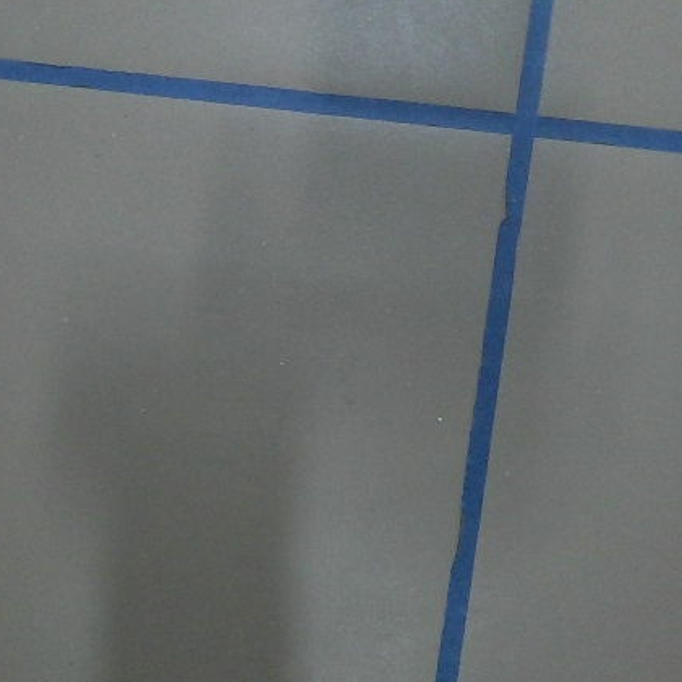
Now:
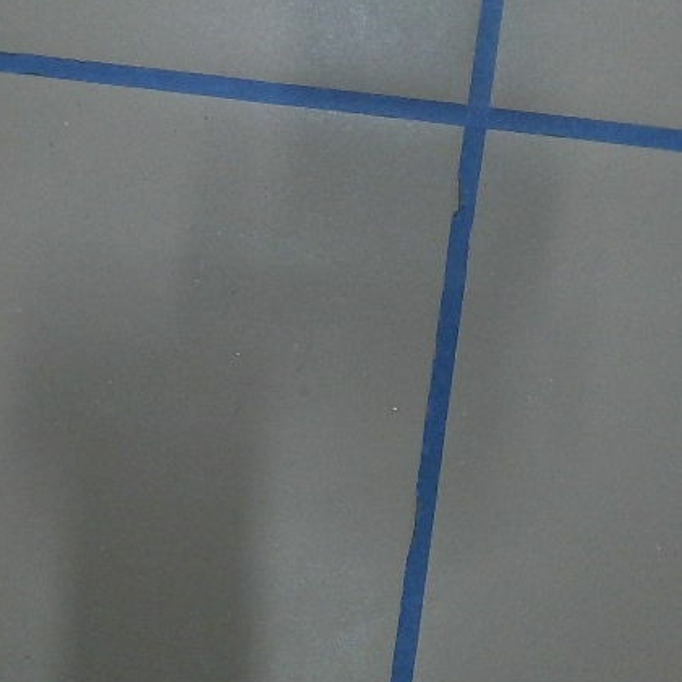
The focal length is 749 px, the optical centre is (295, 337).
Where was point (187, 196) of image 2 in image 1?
[232, 206]
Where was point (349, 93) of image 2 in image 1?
[394, 102]
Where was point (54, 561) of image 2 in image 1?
[99, 567]
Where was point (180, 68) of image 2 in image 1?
[226, 79]
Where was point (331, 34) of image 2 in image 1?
[377, 44]
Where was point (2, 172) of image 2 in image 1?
[51, 182]
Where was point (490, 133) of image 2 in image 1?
[538, 141]
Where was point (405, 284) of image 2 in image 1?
[451, 293]
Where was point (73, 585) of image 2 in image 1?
[118, 591]
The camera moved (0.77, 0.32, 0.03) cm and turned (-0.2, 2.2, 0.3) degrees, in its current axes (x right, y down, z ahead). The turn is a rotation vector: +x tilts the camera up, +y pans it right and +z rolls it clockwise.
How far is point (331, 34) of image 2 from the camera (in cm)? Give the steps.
Match in image 1: (377, 44)
Lens distortion: small
Corrected for the turn = (377, 44) rotated by (0.2, -2.2, -0.3) degrees = (347, 42)
Shift in x = 347 - 331 = 16 px
Pixels from centre = 347 - 295 = 52 px
Depth = (focal length · move right - pixels from centre · move ahead) / shift = (749 · 0.77 - 52 · 0.03) / 16 = (576.73 - 1.56) / 16 = 575.17 / 16 = 35.9 cm
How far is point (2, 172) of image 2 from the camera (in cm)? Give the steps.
Match in image 1: (51, 182)
Lens distortion: small
Corrected for the turn = (51, 182) rotated by (0.2, -2.2, -0.3) degrees = (18, 179)
Shift in x = 18 - 2 = 16 px
Pixels from centre = 18 - 295 = -277 px
Depth = (focal length · move right - pixels from centre · move ahead) / shift = (749 · 0.77 - (-277) · 0.03) / 16 = (576.73 - (-8.31)) / 16 = 585.04 / 16 = 36.6 cm
